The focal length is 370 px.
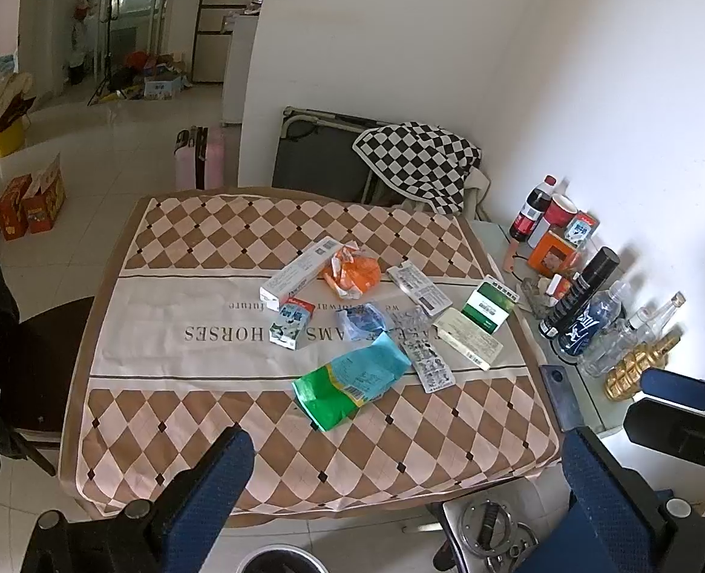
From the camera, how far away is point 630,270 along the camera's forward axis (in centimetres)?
60.4

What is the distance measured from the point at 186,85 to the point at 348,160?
2.527 m

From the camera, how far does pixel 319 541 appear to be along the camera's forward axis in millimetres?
842

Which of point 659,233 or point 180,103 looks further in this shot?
point 180,103

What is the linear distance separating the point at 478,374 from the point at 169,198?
1.712 feet

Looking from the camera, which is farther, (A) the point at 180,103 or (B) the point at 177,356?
(A) the point at 180,103

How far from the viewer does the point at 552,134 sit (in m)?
0.806

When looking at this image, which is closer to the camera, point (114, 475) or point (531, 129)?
point (114, 475)

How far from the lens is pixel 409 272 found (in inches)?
20.18

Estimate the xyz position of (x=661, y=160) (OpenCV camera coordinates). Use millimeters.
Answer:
(605, -279, 520)

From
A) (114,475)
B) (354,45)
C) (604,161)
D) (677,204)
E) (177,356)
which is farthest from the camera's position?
(354,45)

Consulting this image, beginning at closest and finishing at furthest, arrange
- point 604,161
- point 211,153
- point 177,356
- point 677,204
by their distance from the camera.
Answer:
point 177,356 < point 677,204 < point 604,161 < point 211,153

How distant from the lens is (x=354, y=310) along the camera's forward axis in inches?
17.91

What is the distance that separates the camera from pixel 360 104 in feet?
3.324

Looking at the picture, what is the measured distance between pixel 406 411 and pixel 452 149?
897mm

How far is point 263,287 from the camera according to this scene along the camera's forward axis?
0.433 metres

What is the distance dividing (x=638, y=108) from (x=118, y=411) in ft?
3.352

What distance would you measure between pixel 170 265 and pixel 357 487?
1.156ft

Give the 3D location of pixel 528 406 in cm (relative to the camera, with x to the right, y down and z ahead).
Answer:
(22.1, 15.1, 41.2)

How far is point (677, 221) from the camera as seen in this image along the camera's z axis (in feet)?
1.618

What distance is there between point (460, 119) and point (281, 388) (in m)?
1.056

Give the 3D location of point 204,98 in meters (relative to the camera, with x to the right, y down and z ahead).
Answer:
(-1.212, -1.498, 2.506)

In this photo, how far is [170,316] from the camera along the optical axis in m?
0.400
